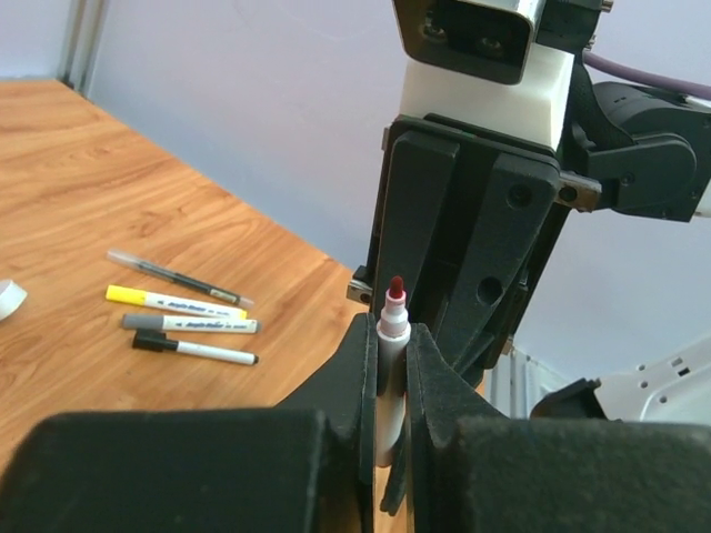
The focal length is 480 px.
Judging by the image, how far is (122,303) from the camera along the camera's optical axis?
1.421 ft

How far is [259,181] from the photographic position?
73.4 centimetres

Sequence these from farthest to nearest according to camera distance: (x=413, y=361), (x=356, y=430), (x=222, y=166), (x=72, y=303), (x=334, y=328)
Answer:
(x=222, y=166), (x=334, y=328), (x=72, y=303), (x=413, y=361), (x=356, y=430)

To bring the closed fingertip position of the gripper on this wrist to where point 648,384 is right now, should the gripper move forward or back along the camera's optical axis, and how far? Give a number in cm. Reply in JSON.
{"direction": "forward", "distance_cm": 20.3}

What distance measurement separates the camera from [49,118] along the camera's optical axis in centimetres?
60.5

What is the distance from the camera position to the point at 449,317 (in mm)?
161

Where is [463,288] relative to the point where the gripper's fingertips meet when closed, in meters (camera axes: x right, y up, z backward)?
(0.025, 0.013, -0.011)

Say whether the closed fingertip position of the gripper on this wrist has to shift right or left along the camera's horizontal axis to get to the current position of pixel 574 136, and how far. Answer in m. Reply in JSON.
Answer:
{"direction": "right", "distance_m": 0.094}

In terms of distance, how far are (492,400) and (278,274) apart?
305mm

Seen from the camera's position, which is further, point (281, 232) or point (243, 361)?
point (281, 232)

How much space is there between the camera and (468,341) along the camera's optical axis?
0.16 meters

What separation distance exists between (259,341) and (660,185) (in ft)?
1.21

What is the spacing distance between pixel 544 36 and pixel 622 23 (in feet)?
1.64

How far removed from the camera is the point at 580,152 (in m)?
0.22

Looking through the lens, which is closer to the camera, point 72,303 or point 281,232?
point 72,303

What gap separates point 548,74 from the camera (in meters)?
0.15

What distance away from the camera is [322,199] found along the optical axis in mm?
716

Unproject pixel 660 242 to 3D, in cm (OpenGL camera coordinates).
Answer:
(40.6, 3.2, -60.5)

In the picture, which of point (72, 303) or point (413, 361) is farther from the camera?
point (72, 303)

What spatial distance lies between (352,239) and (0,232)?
0.42m

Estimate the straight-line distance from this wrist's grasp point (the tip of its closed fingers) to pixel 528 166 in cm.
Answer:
6.8

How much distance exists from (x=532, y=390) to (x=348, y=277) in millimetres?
301

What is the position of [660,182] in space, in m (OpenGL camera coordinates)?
(0.147, 0.041, -0.219)

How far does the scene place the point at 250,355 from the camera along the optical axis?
0.44m

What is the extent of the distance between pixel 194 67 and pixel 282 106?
0.451ft

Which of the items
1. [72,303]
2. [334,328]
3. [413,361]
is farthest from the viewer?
[334,328]

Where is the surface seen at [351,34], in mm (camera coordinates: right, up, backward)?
(-4, 298, -619)
